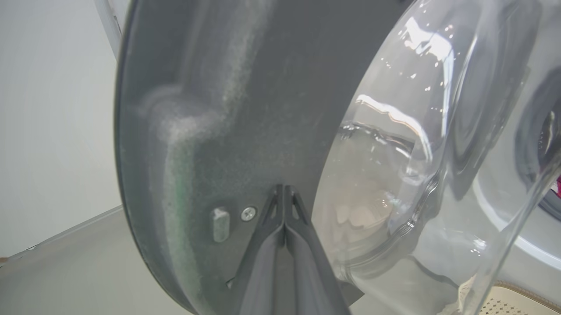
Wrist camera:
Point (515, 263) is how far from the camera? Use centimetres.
About 37.2 centimeters.
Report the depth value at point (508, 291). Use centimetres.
About 38.0 centimeters.
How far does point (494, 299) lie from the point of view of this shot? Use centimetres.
About 39.4 centimeters.
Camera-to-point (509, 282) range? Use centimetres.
About 38.5 centimeters.
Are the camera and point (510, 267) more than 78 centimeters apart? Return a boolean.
False
